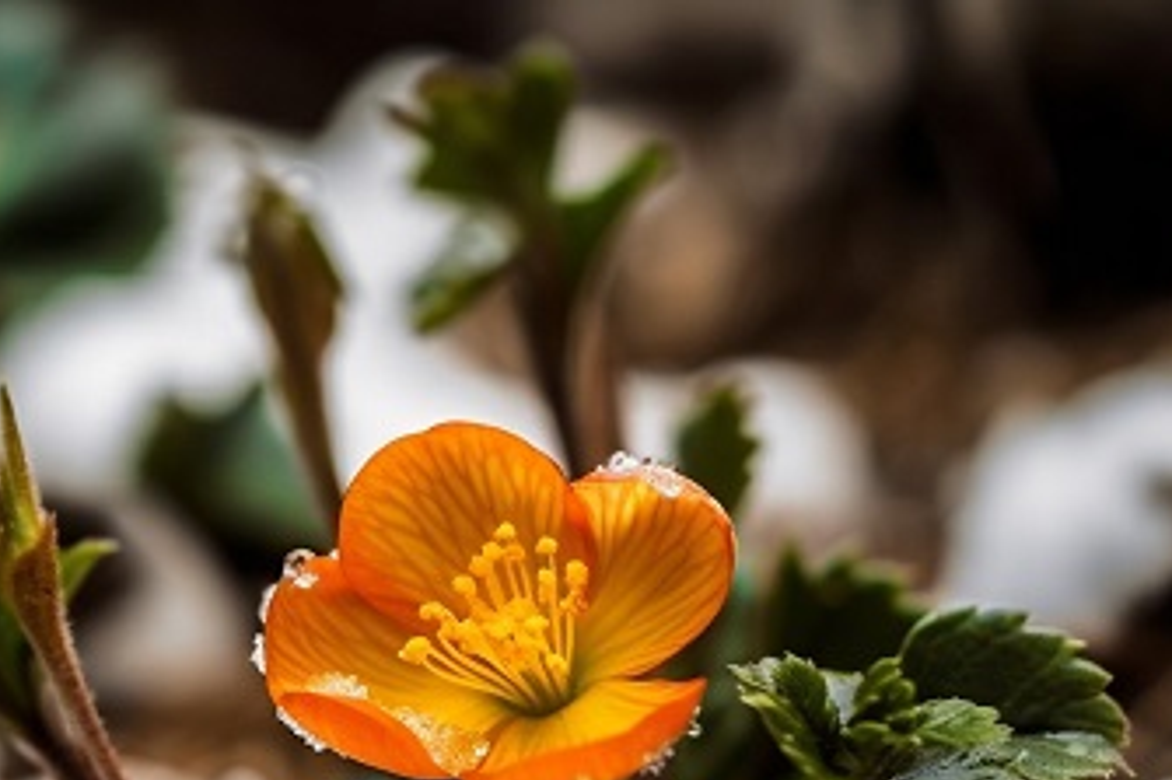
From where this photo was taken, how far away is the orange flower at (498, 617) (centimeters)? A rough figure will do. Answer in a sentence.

From the lens, the orange flower at (498, 617) is about 27 centimeters away.

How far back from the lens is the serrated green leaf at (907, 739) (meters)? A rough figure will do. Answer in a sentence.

The serrated green leaf at (907, 739) sits 0.25 meters from the camera.

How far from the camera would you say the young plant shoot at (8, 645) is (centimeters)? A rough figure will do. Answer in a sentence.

The distance from the camera to the young plant shoot at (8, 645) is 28 centimeters.

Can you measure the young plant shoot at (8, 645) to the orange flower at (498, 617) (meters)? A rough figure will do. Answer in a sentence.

The young plant shoot at (8, 645) and the orange flower at (498, 617) are 0.04 meters apart.

